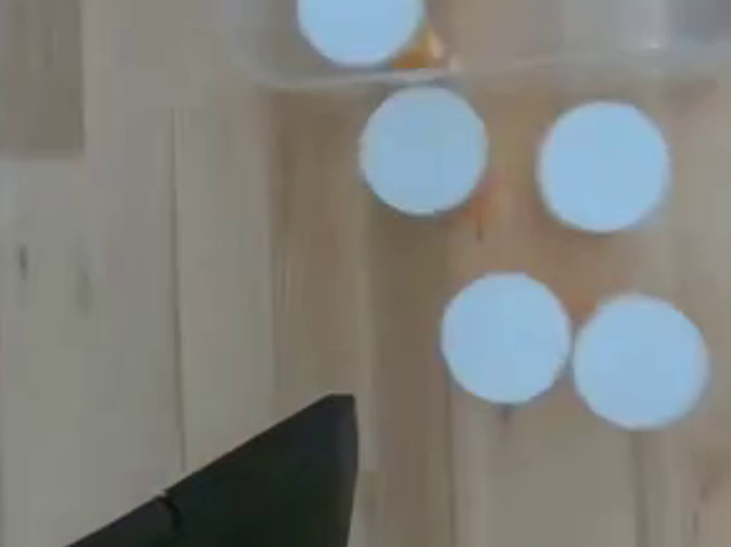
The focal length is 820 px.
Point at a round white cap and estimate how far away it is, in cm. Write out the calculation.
Position in the image: (505, 326)
Opposite edges: (460, 385), (551, 294)
Size in pixels = sqrt((551 - 460)^2 + (385 - 294)^2) = 129 px
True size: about 4.5 cm
Distance from the camera = focal length * true size / size in pixels = 820 * 4.5 / 129 = 28.6 cm
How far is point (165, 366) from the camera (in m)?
0.368
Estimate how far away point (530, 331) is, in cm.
28.4
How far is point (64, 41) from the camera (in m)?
0.371
